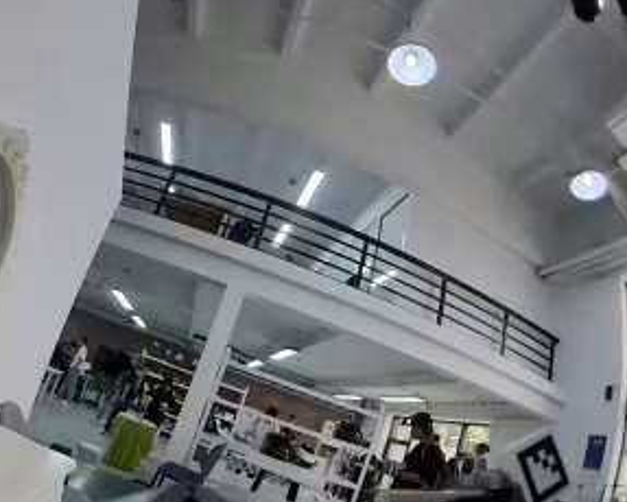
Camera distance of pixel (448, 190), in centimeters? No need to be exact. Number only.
576
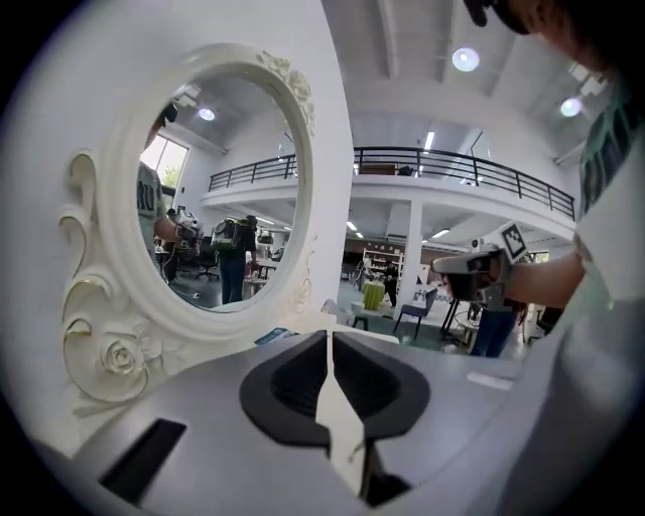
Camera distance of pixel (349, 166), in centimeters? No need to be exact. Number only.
113
